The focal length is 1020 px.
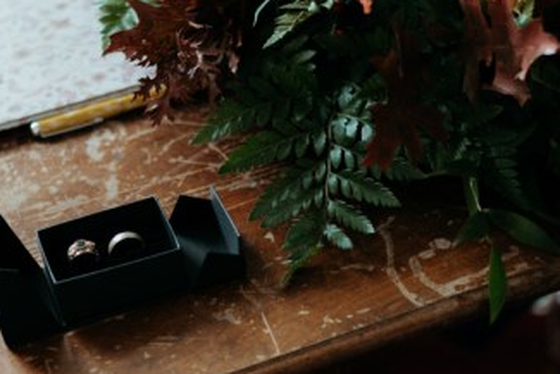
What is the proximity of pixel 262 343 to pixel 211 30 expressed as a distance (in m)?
0.27

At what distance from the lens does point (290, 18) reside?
80cm

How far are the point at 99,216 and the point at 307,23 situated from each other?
0.23 m

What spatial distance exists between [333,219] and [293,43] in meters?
0.14

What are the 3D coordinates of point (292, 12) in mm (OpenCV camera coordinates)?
(9, -137, 815)

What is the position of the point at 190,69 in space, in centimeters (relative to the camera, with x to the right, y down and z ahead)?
(-7, -9, 82)

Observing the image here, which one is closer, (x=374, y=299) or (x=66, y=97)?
(x=374, y=299)

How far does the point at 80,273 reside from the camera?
2.46 feet

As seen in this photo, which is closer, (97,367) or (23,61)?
(97,367)

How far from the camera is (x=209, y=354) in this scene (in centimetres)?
72

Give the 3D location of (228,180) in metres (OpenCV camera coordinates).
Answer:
(-0.04, -0.01, 0.86)

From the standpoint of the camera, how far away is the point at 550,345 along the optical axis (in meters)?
1.65

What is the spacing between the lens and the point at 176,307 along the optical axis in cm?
75

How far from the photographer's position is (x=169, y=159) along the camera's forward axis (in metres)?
0.88

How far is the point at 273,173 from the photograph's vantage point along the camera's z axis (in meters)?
0.86

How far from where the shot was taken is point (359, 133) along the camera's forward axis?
794mm

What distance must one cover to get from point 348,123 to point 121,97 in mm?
237

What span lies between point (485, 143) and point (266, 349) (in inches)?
8.8

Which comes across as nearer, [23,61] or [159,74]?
[159,74]

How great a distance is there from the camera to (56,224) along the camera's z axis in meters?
0.79

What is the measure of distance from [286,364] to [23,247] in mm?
216
